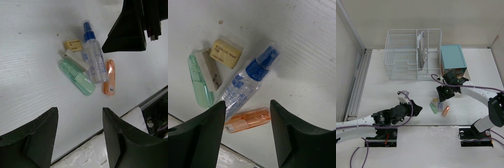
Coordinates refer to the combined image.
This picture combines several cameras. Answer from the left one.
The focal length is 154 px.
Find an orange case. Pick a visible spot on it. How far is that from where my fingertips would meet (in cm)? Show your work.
Where the fingertips would meet: at (79, 110), depth ≈ 14.9 cm
Orange case: at (109, 77), depth ≈ 34.6 cm
Ahead = object depth − fingertip depth = 34.6 − 14.9 = 19.7 cm
Right of the fingertips ≈ 6.0 cm
Down from the fingertips ≈ -5.3 cm
Total distance = √(ahead² + right² + down²) = √(19.7² + 6.0² + (-5.3)²) = 21.3 cm
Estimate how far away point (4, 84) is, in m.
0.225
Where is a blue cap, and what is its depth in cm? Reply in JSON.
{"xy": [89, 35], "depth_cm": 31.1}
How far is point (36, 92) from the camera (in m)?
0.251
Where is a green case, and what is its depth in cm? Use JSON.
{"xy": [76, 77], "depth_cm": 28.9}
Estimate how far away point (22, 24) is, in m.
0.253
